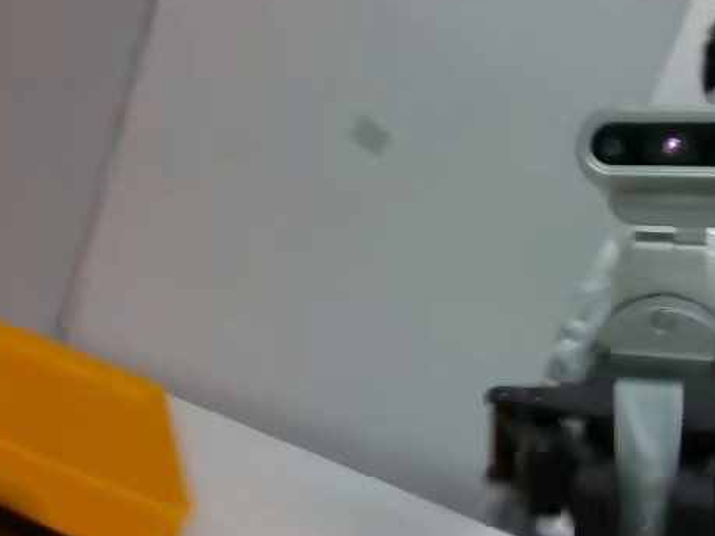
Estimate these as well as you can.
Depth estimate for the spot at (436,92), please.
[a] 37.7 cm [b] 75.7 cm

[b] 75.7 cm

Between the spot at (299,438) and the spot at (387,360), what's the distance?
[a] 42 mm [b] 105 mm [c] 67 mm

[b] 105 mm

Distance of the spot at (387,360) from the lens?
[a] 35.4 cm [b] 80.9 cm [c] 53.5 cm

[b] 80.9 cm

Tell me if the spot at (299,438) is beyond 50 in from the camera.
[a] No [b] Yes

[a] No

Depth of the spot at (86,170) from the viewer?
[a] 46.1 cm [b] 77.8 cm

[b] 77.8 cm

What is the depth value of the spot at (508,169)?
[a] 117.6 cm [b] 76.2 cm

[b] 76.2 cm

